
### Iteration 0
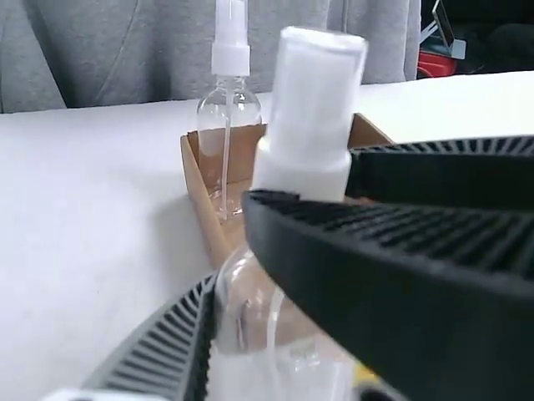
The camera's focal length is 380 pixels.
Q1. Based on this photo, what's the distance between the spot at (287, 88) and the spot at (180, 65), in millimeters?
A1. 420


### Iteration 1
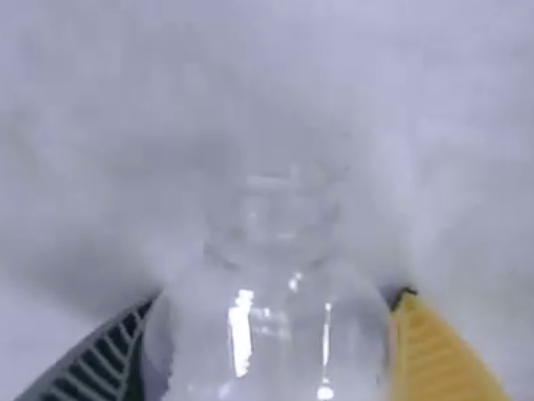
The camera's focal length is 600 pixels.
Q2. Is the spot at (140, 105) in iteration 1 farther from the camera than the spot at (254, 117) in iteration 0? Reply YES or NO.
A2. NO

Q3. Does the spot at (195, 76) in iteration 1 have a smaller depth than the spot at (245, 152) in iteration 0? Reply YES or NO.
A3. YES

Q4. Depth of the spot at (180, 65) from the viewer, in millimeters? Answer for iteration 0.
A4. 459

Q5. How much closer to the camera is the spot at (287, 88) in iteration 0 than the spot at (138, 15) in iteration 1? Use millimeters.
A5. 22

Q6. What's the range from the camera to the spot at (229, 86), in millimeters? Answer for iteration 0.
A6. 234

